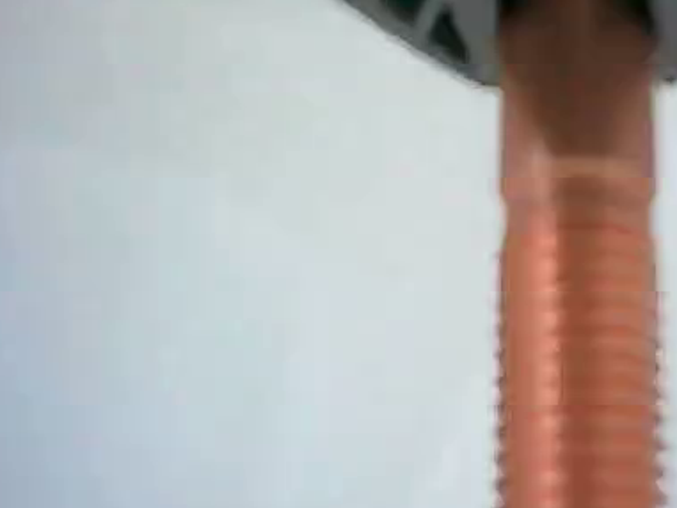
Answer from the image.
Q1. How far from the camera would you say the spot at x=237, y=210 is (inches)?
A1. 7 inches

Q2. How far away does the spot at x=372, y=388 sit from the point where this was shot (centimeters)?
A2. 19 centimeters

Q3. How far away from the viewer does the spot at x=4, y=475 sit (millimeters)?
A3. 196 millimeters

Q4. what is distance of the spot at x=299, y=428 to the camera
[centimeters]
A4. 19 centimeters

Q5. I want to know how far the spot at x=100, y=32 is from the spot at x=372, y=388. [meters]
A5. 0.10 meters

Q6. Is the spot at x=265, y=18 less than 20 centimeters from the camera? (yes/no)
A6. yes

